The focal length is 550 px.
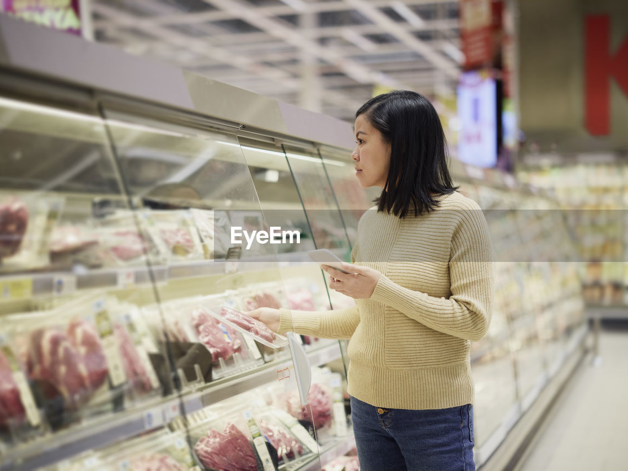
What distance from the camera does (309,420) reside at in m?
1.91

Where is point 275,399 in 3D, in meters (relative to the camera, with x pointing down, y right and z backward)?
(0.63, -0.15, -2.13)

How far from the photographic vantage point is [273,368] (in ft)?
6.28

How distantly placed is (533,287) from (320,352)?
3.38 metres

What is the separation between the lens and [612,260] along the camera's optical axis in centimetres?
924

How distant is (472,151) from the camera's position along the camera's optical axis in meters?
9.18

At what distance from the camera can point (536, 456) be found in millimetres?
4003

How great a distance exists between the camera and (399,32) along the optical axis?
1228 cm

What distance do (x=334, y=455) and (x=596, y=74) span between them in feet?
28.9

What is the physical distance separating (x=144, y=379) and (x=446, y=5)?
11.7 metres

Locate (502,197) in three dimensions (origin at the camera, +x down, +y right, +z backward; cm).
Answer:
(-35, 172, -506)

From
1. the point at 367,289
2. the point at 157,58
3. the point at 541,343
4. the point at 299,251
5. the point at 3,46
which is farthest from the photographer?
the point at 157,58

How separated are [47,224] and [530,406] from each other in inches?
151

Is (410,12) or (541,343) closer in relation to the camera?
(541,343)

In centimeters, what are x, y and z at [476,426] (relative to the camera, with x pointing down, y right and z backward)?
(109, 93, -316)

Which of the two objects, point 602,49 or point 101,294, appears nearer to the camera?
point 101,294

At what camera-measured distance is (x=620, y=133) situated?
8.91 meters

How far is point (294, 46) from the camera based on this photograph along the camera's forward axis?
13435 mm

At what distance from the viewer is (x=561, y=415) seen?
16.0 ft

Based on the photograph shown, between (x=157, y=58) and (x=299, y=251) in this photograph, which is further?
(x=157, y=58)

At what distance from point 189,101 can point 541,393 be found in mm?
4073

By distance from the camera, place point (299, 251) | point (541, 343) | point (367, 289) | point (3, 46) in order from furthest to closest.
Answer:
point (541, 343) > point (299, 251) > point (367, 289) > point (3, 46)

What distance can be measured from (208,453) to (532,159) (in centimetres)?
896
